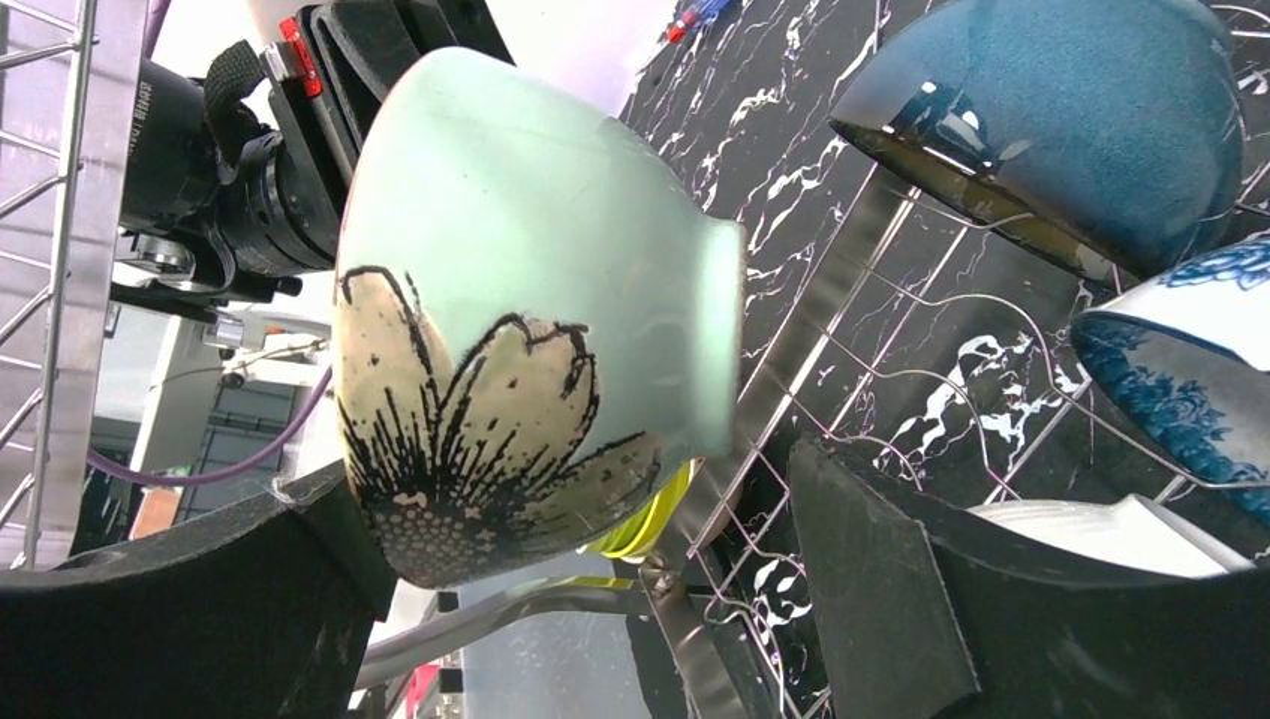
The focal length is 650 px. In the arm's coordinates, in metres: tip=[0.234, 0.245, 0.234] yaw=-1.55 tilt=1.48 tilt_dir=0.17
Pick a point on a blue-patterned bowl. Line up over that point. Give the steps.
Blue-patterned bowl: at (1188, 307)
Where the gripper would land: (1088, 556)
Gap right in the picture ≈ 0.092 m
Gap up in the picture ≈ 0.011 m
Picture right, in the arm's axes = (cos(yaw), sin(yaw)) = (cos(-1.55), sin(-1.55)) = (0.021, -1.000)
Picture up, in the arm's axes = (-sin(yaw), cos(yaw)) = (1.000, 0.021)
Move = gap right × picture right + gap up × picture up = 0.092 × (0.021, -1.000) + 0.011 × (1.000, 0.021) = (0.013, -0.092) m
New position = tip + move = (0.234, 0.245) + (0.013, -0.092) = (0.247, 0.153) m
Length of the move = √(0.013² + (-0.092)²) = 0.093 m
Already lined up (within 0.02 m)? 0.093 ≥ 0.02, so no
